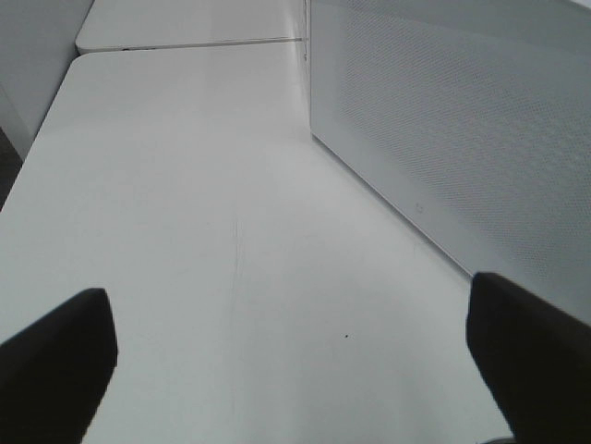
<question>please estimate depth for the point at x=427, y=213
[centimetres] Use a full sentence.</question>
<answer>The picture puts the point at x=427, y=213 at a depth of 43.1 centimeters.</answer>
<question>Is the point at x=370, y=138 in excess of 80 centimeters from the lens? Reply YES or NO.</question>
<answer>NO</answer>
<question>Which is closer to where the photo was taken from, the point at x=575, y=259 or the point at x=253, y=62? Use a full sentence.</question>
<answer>Of the point at x=575, y=259 and the point at x=253, y=62, the camera is closer to the point at x=575, y=259.</answer>
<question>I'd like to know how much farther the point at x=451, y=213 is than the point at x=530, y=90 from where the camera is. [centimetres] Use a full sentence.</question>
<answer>Behind the point at x=530, y=90, at a greater camera distance, sits the point at x=451, y=213, by 11.7 centimeters.</answer>
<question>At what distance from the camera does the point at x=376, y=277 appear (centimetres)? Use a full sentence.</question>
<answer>The estimated depth of the point at x=376, y=277 from the camera is 42.1 centimeters.</answer>
